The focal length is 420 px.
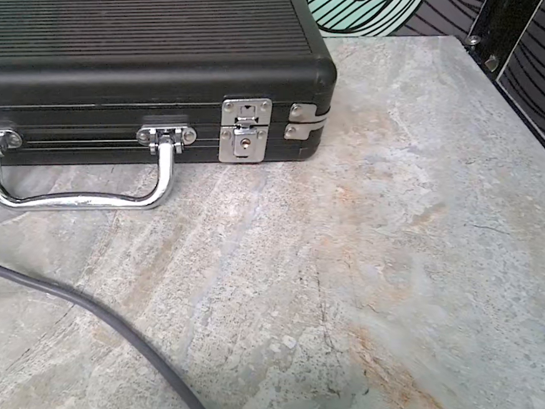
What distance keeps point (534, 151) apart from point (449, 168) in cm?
7.4

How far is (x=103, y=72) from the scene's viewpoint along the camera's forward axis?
0.229 metres

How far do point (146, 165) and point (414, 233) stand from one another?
0.560 ft

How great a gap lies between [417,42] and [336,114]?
149mm

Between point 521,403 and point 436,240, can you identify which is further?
point 436,240

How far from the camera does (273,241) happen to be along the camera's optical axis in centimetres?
25.1

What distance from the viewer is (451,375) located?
0.215m

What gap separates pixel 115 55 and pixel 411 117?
0.762 feet

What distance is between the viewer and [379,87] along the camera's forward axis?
0.386 meters

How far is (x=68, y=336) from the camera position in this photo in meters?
0.185

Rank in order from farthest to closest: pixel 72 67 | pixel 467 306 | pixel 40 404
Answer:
pixel 467 306, pixel 72 67, pixel 40 404

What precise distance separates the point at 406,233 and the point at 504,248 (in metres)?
0.056

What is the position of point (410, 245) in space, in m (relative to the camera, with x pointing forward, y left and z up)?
(0.269, -0.077, -0.024)

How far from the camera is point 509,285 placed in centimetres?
26.3

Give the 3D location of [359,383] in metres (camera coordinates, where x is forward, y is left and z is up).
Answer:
(0.203, -0.038, -0.078)

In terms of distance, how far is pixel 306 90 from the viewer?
0.852 feet

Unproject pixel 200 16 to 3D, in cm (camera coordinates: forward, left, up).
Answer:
(28.7, 5.0, 11.6)

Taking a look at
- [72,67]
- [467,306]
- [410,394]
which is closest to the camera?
[410,394]

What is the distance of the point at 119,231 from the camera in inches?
9.19

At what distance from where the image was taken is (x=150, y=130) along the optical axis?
247 mm

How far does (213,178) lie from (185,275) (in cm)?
7.4

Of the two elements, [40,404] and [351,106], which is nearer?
[40,404]

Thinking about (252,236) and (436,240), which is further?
(436,240)
